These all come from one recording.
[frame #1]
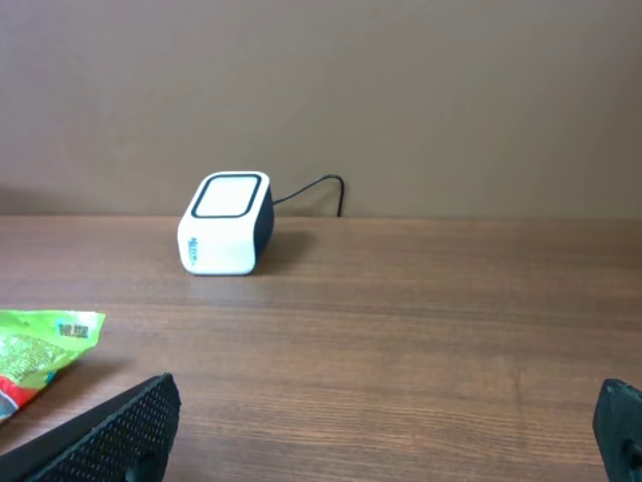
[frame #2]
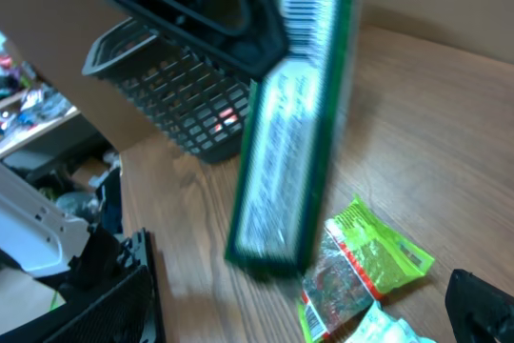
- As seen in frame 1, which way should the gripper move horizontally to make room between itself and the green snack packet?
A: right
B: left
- A
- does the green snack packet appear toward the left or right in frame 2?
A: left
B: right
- B
